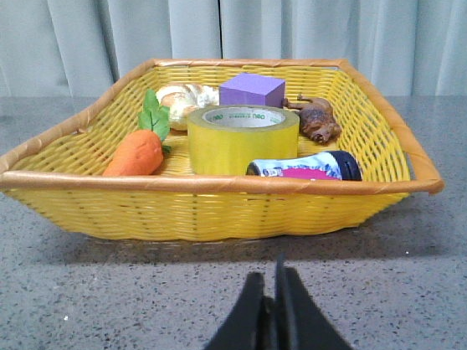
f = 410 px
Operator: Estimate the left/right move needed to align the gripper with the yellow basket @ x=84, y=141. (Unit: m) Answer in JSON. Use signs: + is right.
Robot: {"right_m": -0.169}
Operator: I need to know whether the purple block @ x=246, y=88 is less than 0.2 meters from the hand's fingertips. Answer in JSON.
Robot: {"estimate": false}
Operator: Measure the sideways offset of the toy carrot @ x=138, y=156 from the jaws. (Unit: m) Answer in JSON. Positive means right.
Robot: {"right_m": -0.119}
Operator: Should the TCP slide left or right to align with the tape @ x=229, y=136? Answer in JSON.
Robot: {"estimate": "left"}
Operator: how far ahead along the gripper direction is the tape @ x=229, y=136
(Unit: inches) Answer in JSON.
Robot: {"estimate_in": 10.1}
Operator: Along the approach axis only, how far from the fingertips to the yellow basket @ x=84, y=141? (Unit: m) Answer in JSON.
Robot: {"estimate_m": 0.271}
